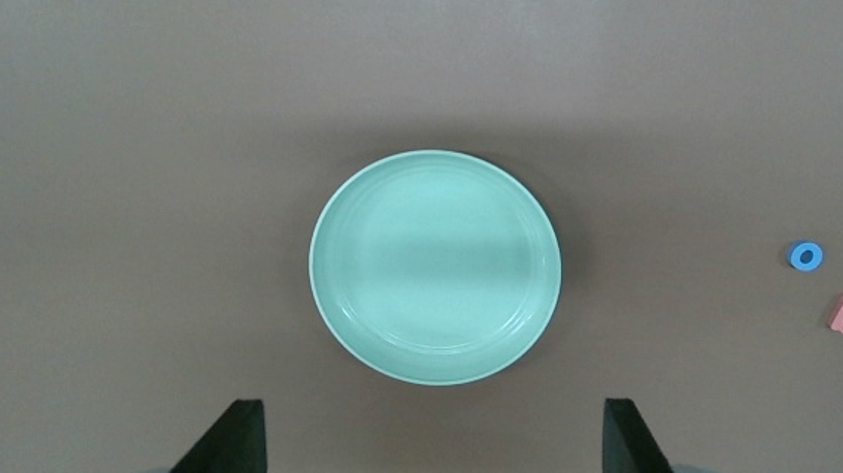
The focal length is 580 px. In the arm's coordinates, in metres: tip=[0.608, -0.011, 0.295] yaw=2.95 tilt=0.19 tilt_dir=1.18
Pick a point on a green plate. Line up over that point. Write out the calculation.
Green plate: at (435, 267)
Where the gripper would land: (472, 170)
Offset right in the picture ≈ -0.033 m
Offset up in the picture ≈ -0.083 m
Picture right, in the arm's axes = (cos(yaw), sin(yaw)) = (cos(2.95), sin(2.95)) = (-0.982, 0.190)
Picture up, in the arm's axes = (-sin(yaw), cos(yaw)) = (-0.190, -0.982)
Move = offset right × picture right + offset up × picture up = -0.033 × (-0.982, 0.190) + (-0.083) × (-0.190, -0.982) = (0.048, 0.075) m
Target = tip + move = (0.608, -0.011) + (0.048, 0.075) = (0.656, 0.064) m
Distance to move = √(0.048² + 0.075²) = 0.089 m
Lined up to begin with (within 0.02 m)? 0.089 ≥ 0.02, so no
